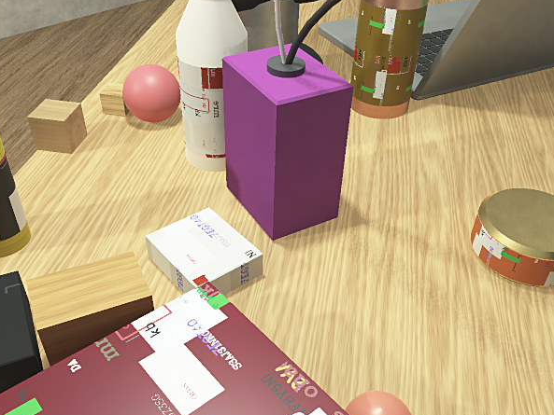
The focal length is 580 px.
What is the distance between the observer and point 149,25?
275.1cm

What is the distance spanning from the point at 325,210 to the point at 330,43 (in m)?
0.379

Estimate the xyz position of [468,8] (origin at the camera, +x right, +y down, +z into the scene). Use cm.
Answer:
(18.0, -18.6, 54.9)

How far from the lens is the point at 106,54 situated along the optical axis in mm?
2484

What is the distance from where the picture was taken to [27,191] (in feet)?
1.646

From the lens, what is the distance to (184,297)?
1.115ft

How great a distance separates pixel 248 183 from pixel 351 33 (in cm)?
39.3

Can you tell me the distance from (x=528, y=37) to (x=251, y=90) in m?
0.386

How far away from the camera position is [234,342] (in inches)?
12.36

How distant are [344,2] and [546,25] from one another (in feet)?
1.150

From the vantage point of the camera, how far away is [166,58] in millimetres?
723

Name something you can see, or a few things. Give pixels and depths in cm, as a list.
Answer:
- box (205,253): 41.4 cm
- laptop (528,17): 60.0 cm

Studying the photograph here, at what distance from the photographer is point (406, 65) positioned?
1.929 ft

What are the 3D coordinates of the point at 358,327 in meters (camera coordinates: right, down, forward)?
(0.055, 0.082, 0.391)

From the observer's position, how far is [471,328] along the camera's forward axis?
393 mm
